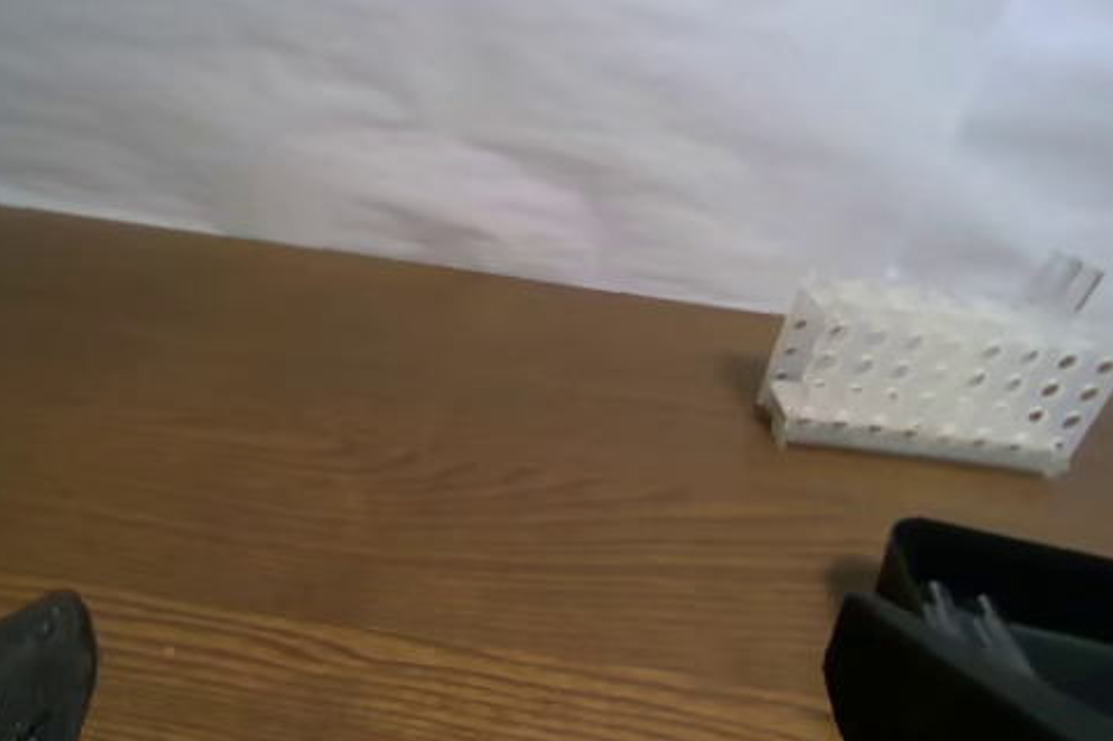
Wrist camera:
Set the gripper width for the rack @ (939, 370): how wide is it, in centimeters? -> 9.7 centimeters.
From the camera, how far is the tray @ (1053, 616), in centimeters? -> 33.7 centimeters.
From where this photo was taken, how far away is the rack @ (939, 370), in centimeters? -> 43.5 centimeters.
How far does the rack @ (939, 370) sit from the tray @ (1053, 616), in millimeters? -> 148 millimeters.
